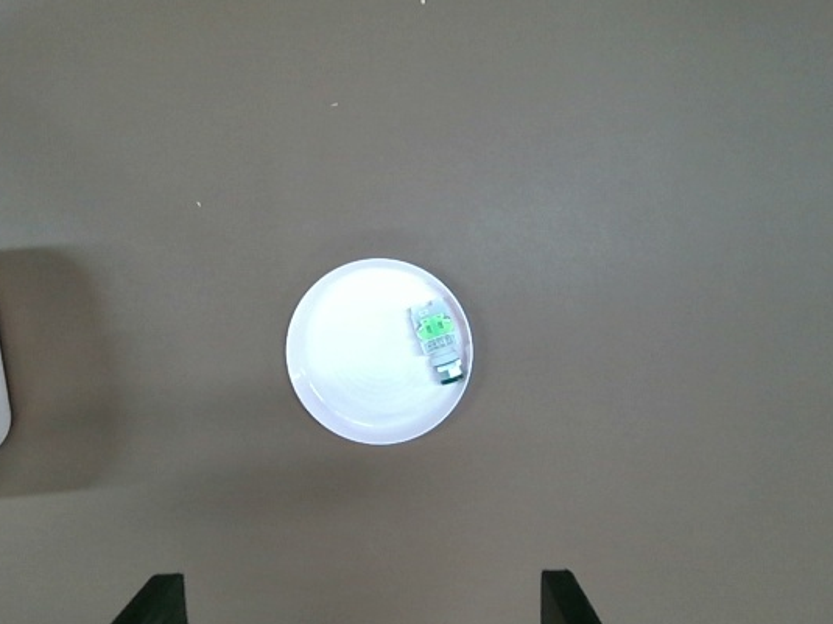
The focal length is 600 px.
Teleop check: in the wrist view, should I jog up or down to line up with the green switch, and how far?
Up by 3.4cm
how much further does the gripper need to advance to be level with the green switch
42.4cm
Is the green switch located on the left relative to the gripper in this image?
Nope
